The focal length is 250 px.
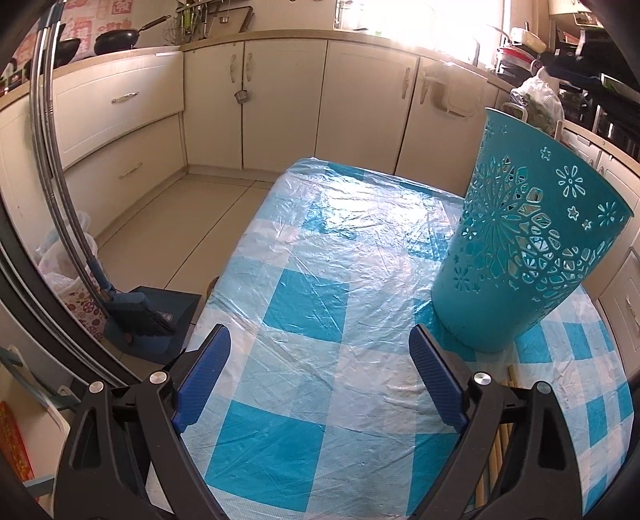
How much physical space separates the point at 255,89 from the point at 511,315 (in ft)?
3.805

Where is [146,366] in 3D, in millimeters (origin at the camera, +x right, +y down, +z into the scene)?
(-419, 259, 451)

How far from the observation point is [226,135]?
3.429 feet

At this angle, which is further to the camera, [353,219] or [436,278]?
[353,219]

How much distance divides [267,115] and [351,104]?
1.234 ft

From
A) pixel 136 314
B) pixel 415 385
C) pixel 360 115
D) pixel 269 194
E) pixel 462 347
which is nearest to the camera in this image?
pixel 415 385

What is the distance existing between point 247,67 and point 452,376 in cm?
119.7

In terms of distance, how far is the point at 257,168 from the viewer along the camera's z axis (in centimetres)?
115.4

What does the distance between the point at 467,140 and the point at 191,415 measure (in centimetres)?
116.5

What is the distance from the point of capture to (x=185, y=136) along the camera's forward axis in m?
1.068

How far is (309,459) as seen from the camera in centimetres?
10.0

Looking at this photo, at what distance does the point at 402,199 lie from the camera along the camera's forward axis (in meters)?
0.315

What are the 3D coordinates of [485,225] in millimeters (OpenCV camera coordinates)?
(102, -21, 124)

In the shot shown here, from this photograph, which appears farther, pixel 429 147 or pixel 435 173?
pixel 435 173

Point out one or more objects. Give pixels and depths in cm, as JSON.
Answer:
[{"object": "teal perforated basket", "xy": [524, 256], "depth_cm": 10.1}, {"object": "table", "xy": [320, 256], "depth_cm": 21.8}]

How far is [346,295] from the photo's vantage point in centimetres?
19.0

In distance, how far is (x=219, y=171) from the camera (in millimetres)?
1202

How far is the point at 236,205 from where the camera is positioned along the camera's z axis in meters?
1.050
